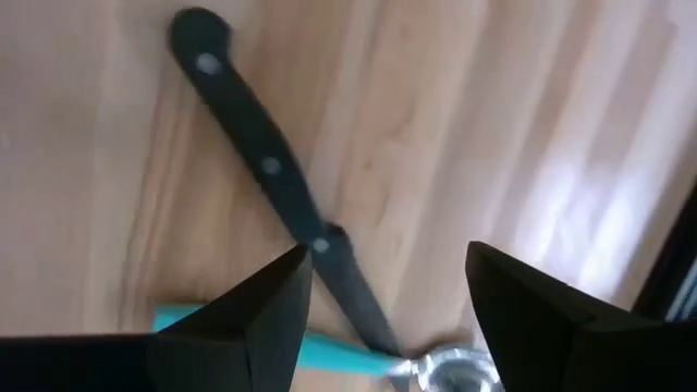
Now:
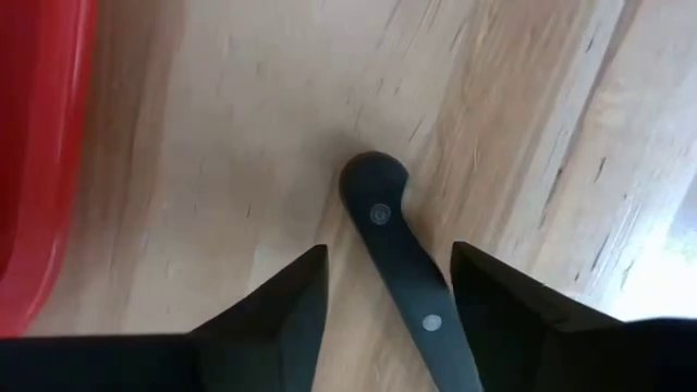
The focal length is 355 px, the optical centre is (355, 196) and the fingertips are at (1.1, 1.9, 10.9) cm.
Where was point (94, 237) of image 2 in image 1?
out of view
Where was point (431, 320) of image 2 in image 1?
[270, 162]
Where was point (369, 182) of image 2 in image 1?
[193, 34]
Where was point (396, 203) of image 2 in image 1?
[223, 55]
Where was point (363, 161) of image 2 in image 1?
[185, 15]
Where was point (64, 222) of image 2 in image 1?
out of view
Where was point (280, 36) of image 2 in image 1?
out of view
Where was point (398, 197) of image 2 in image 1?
[223, 50]
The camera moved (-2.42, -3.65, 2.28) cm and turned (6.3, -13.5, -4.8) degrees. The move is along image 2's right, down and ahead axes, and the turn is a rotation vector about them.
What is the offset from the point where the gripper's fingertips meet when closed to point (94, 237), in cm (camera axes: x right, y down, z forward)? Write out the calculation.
Same point in image 1: out of view, so can't triangulate
Depth ≈ 11.3 cm
Right of the camera ≈ -8.5 cm
Down from the camera ≈ 1.3 cm
Offset = (right, down, depth) - fingertips = (-8.5, 1.3, 11.3) - (1.1, 1.9, 10.9) = (-9.6, -0.6, 0.4) cm
Is that point where the fingertips would close? no
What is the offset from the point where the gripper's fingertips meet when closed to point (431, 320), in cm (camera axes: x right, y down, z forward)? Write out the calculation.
Same point in image 1: (270, 162)
Lens distortion: small
Corrected for the turn = (270, 162) rotated by (-6.3, 13.5, 4.8) degrees = (357, 198)
Disparity in y = 198 - 320 = -122 px
Pixels from centre = 198 - 196 = 2 px
Depth = (focal length × move down - pixels from centre × move ahead) / disparity = (355 × (-3.65) - 2 × 2.28) / (-122) = (-1295.75 - 4.56) / (-122) = -1300.31 / (-122) = 10.7 cm
Right of the camera = (x - centre x) × depth / focal length = (431 - 355) × 10.7 / 355 = 2.3 cm
Down from the camera = (y - centre y) × depth / focal length = (320 - 196) × 10.7 / 355 = 3.7 cm
Offset = (right, down, depth) - fingertips = (2.3, 3.7, 10.7) - (1.1, 1.9, 10.9) = (1.2, 1.8, -0.2) cm
Is that point where the fingertips would close? maybe
